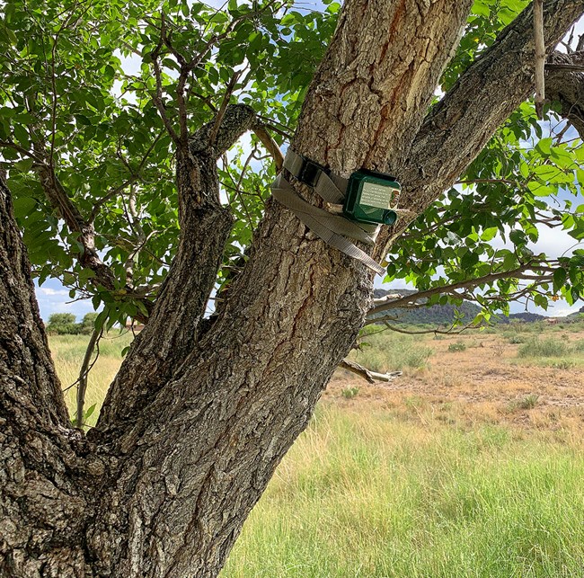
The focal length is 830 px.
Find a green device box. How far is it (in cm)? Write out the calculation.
Pixel: (371, 198)
Edges: (345, 193), (397, 201)
Size in the image = sqrt((397 - 345)^2 + (201 - 193)^2) = 53 px
Real size ≈ 8.9 cm
Distance from the camera = focal length * real size / size in the image = 830 * 8.9 / 53 = 139.4 cm
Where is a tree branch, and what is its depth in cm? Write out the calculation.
Pixel: (183, 271)
Edges: (119, 425), (237, 104)
Size in the image = sqrt((237 - 119)^2 + (425 - 104)^2) = 342 px
Real size ≈ 67.0 cm
Distance from the camera = focal length * real size / size in the image = 830 * 67.0 / 342 = 162.6 cm
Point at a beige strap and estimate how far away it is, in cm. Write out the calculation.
Pixel: (322, 217)
Edges: (284, 160), (384, 273)
Size in the image = sqrt((384 - 284)^2 + (273 - 160)^2) = 151 px
Real size ≈ 25.7 cm
Distance from the camera = focal length * real size / size in the image = 830 * 25.7 / 151 = 141.3 cm
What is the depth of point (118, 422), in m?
1.509
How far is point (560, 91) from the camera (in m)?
2.050
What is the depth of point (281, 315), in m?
1.419
